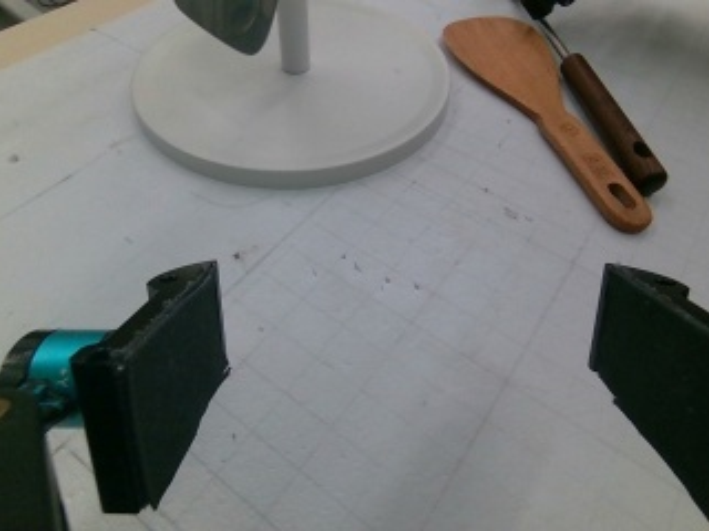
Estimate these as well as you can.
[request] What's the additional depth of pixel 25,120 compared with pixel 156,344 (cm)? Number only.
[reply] 22.5
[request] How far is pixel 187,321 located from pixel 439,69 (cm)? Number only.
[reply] 29.4
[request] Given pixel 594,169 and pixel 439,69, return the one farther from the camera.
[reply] pixel 439,69
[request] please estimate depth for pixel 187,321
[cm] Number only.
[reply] 8.4
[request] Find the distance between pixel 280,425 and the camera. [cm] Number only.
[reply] 18.9
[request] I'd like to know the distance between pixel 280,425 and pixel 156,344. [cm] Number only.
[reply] 12.6
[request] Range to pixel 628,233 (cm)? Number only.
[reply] 25.4
